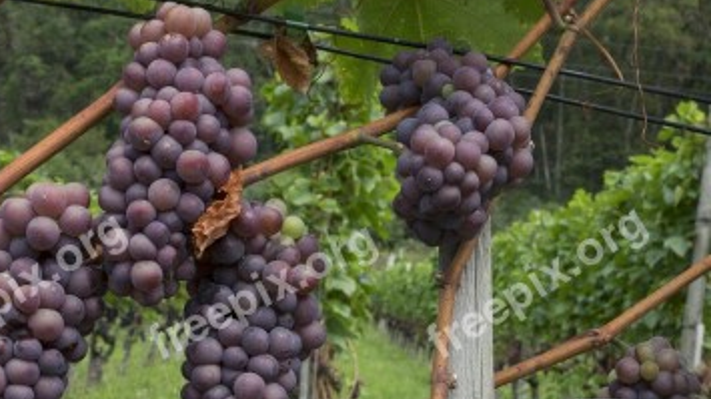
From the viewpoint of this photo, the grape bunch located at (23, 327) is 87.3cm away.
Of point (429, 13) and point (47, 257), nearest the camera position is point (47, 257).
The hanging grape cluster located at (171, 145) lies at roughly 87.5cm from the camera.
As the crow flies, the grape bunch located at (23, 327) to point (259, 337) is 11.8cm.
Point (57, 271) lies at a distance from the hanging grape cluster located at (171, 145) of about 8.2cm.
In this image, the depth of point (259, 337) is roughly 90.8cm.
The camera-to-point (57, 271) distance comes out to 87.9cm.
